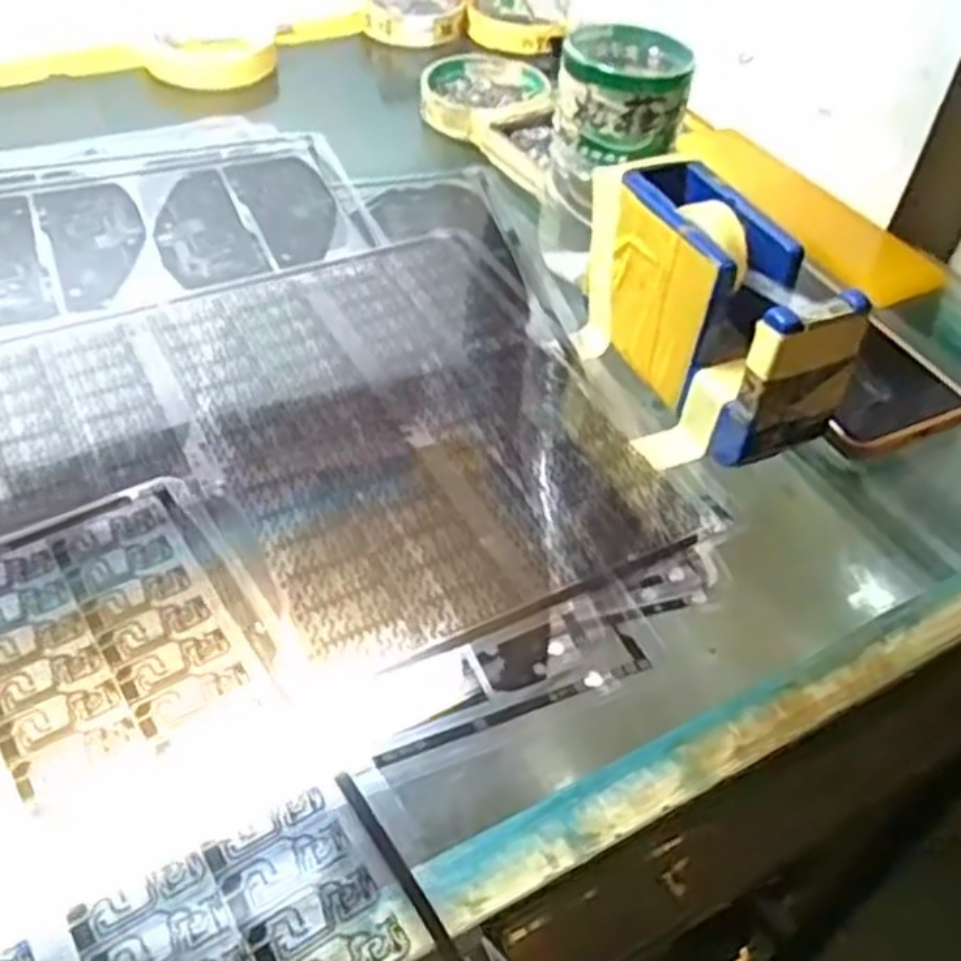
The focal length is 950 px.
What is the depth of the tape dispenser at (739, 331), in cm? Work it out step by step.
Edges: (672, 153), (672, 467)
Real span: about 13.8 cm
Span in the image = 467 - 153 = 314 px
Distance from the camera = focal length * real span / span in the image = 950 * 13.8 / 314 = 41.8 cm
